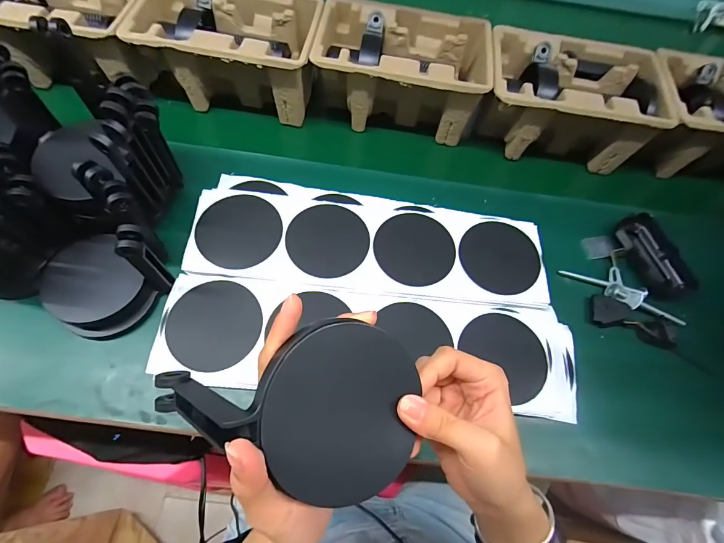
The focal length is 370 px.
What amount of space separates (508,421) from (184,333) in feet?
1.016

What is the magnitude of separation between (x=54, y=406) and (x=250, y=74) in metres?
0.452

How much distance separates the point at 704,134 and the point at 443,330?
44.0cm

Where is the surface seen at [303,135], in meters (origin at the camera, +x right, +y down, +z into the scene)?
(-0.088, -0.203, 0.552)

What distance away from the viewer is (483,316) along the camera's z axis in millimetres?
408

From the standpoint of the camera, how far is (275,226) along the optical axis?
42.6cm

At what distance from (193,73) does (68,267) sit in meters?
0.284

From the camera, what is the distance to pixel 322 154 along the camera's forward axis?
56.5cm

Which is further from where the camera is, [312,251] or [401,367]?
[312,251]

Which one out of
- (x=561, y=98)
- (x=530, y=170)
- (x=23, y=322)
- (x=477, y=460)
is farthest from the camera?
(x=530, y=170)

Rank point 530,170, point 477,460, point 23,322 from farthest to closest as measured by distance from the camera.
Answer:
point 530,170 > point 23,322 > point 477,460

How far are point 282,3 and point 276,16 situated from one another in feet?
0.123

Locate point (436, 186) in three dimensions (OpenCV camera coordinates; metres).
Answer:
(0.101, -0.115, 0.500)

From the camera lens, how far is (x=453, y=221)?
1.484 feet

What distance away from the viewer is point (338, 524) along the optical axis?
0.413 metres

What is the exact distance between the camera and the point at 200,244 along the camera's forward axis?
411 millimetres

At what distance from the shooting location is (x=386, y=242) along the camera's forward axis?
1.394ft

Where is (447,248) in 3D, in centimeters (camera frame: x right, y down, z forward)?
(10.0, -2.7, 43.1)

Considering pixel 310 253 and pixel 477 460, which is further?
pixel 310 253

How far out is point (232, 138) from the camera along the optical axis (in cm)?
56.2

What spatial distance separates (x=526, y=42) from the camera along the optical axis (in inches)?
19.56

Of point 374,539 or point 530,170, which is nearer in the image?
point 374,539

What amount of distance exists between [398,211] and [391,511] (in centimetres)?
36.3
